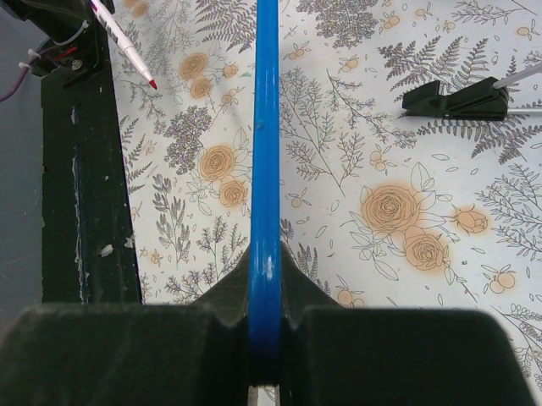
Q: Please tell me the depth of the spot at pixel column 125, row 235 as seen from the camera. Roughly is fine. Reply in plain English.
A: The estimated depth of the spot at pixel column 125, row 235 from the camera is 34 centimeters.
Q: i need the depth for the spot at pixel column 405, row 314
Roughly is fine. Reply in plain English.
A: The distance from the camera to the spot at pixel column 405, row 314 is 4 centimeters.
Q: At what distance from the camera does the spot at pixel column 57, row 221 appear? Roughly is fine. Reply in plain English.
A: The estimated depth of the spot at pixel column 57, row 221 from the camera is 39 centimeters.
Q: Work out how far the spot at pixel column 42, row 13 is from the camera's viewpoint. Roughly is fine. Reply in plain English.
A: In camera coordinates, the spot at pixel column 42, row 13 has a depth of 45 centimeters.
Q: how far between the spot at pixel column 125, row 235 and the spot at pixel column 426, row 151
Roughly is fine. Reply in plain English.
A: The spot at pixel column 426, row 151 lies at a distance from the spot at pixel column 125, row 235 of about 30 centimeters.
Q: What's the straight distance from the spot at pixel column 228, row 174 over to the spot at pixel column 57, row 221? Roughly is fine. Reply in plain English.
A: The 3D distance between the spot at pixel column 228, row 174 and the spot at pixel column 57, row 221 comes to 22 centimeters.
Q: how far is the spot at pixel column 301, row 258 from the spot at pixel column 405, row 314 in real life
Roughly is fine. Reply in plain English.
A: In the real scene, the spot at pixel column 405, row 314 and the spot at pixel column 301, row 258 are separated by 23 centimeters, point to point.
